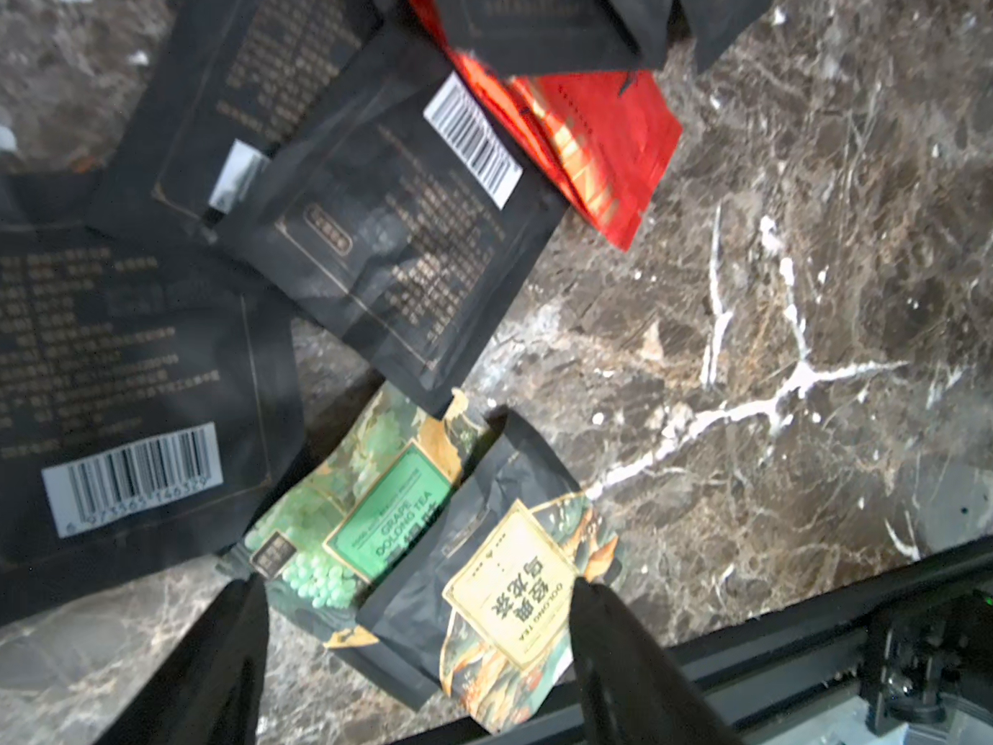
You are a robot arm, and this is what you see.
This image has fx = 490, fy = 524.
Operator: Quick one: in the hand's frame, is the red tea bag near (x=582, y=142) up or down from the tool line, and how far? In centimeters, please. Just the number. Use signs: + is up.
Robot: 7.0
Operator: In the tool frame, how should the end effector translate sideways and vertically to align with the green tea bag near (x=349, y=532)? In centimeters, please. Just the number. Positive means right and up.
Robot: (-2.3, -2.3)
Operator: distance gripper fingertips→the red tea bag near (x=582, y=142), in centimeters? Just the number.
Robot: 12.5
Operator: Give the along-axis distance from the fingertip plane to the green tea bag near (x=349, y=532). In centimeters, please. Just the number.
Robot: 3.8
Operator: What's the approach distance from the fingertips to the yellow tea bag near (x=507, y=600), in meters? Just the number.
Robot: 0.045
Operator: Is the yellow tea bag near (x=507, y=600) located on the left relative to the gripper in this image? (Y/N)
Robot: N
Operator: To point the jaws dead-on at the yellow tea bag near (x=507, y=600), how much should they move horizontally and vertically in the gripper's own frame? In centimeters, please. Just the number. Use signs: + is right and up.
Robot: (2.6, -6.1)
